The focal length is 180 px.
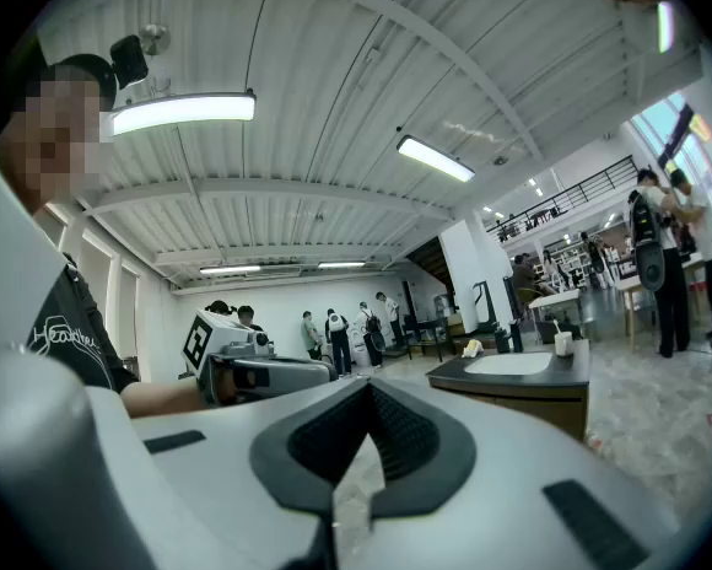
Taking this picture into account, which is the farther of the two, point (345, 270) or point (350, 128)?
point (345, 270)

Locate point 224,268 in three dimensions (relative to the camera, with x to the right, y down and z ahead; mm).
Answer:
(-2260, -285, 2800)

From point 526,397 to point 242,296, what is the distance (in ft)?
15.222

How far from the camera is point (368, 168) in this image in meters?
1.829

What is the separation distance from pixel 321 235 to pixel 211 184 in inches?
74.00

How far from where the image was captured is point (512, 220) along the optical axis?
550.6 centimetres

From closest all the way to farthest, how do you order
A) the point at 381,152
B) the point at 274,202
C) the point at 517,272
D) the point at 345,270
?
the point at 381,152, the point at 274,202, the point at 517,272, the point at 345,270

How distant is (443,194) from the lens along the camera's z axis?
2451 mm

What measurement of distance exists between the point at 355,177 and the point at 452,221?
2001mm

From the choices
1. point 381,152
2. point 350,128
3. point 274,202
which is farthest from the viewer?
point 274,202

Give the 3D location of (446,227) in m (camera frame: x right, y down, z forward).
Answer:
(1.684, -1.083, 3.135)

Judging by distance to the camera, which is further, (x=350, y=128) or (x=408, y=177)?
(x=408, y=177)

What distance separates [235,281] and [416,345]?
4.316 metres

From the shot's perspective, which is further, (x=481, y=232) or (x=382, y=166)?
(x=481, y=232)

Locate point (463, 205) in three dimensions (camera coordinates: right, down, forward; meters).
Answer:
(1.799, -1.353, 2.674)

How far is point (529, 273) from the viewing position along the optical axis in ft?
7.086

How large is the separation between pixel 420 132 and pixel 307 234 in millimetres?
2207

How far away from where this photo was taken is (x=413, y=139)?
1226 mm

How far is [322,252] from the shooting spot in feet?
11.418

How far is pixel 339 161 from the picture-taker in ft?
5.456

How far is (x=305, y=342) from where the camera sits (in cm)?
383.1

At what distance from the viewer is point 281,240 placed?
9.691ft

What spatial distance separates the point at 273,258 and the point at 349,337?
2.590 m
